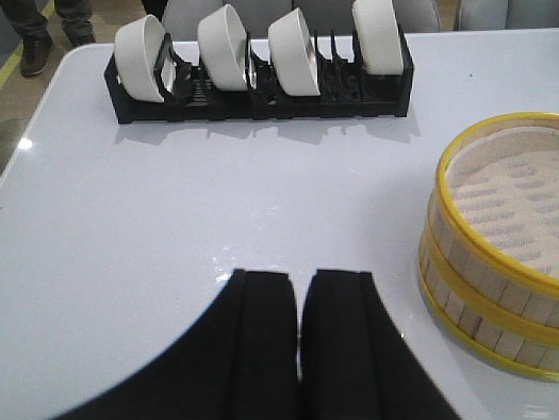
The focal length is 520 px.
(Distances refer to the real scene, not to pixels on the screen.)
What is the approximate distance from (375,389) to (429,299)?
1.455ft

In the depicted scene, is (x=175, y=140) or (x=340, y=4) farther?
(x=340, y=4)

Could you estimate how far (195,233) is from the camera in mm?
584

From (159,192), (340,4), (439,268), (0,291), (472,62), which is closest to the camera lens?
(439,268)

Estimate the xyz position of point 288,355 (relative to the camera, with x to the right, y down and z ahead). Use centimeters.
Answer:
(0.1, 2.3, 8.6)

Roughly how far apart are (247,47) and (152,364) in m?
0.69

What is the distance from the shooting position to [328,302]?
0.10 m

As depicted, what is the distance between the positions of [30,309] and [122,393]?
51.3 cm

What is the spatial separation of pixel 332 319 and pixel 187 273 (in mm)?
465

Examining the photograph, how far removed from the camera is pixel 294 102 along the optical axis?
706mm

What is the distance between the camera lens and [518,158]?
1.646 feet

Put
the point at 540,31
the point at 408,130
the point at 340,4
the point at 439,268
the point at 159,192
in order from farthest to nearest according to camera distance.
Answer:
1. the point at 340,4
2. the point at 540,31
3. the point at 408,130
4. the point at 159,192
5. the point at 439,268

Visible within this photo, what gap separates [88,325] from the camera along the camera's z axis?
512 millimetres

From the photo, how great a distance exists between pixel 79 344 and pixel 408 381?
1.563 ft

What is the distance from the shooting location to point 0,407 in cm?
46.3

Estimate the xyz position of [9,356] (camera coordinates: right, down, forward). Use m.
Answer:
(-0.246, 0.133, 0.496)

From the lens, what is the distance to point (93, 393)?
0.47 m

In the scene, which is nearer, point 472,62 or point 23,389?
point 23,389

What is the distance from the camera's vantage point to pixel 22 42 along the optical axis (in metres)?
2.52

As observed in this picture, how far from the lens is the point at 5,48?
8.097 ft

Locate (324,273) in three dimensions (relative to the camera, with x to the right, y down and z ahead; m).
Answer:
(0.010, 0.014, 0.113)

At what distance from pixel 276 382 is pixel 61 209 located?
23.51 inches
